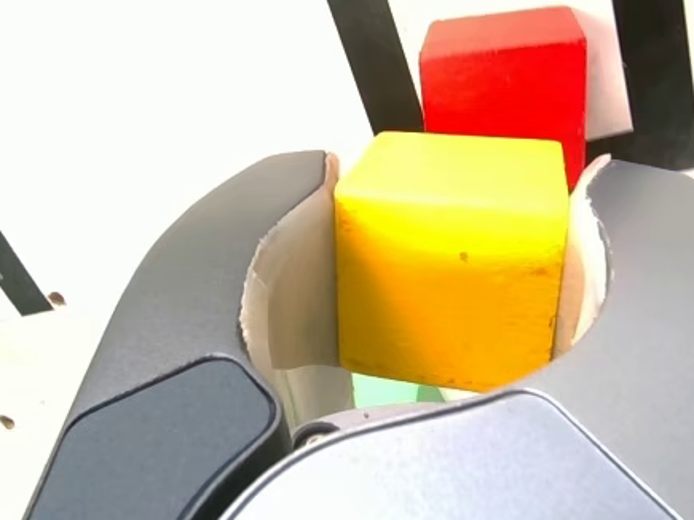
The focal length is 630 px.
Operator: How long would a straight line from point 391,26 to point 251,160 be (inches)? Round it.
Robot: 3
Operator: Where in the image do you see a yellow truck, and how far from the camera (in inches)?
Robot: Not in frame
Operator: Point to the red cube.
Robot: 504,83
